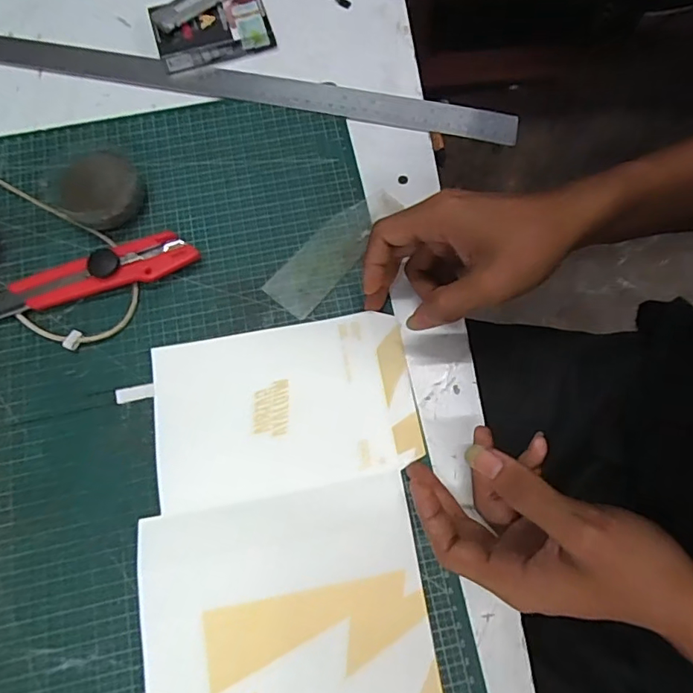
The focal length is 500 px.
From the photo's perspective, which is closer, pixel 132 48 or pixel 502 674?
pixel 502 674

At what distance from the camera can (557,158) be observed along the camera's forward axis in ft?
3.901

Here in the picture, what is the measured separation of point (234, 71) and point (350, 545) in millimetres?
401

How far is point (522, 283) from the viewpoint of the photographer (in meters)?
0.287

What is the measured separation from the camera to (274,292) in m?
0.379

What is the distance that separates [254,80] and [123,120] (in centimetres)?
11.8

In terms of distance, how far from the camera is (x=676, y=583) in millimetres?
225

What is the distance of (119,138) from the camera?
1.378 ft

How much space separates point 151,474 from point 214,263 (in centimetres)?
15.9

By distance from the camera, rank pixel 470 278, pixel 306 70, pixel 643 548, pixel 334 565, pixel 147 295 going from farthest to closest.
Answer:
pixel 306 70 → pixel 147 295 → pixel 334 565 → pixel 470 278 → pixel 643 548

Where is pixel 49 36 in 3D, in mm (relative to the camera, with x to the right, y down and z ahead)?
(-271, -284, 454)

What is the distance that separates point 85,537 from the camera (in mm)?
336

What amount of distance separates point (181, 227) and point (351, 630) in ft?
1.016

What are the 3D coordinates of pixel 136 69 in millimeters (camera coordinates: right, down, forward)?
(-185, -245, 439)

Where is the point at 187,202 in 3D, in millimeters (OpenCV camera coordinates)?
(-128, -116, 403)

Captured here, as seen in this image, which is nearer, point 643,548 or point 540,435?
point 643,548

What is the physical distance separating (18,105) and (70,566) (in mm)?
380

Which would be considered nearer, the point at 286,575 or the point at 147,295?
the point at 286,575

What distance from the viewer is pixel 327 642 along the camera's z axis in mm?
313

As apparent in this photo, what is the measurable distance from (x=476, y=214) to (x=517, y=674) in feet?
0.927

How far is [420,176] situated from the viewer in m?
0.406

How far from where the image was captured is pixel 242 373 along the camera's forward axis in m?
0.358

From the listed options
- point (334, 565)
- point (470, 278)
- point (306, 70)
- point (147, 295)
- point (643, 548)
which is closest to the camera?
point (643, 548)
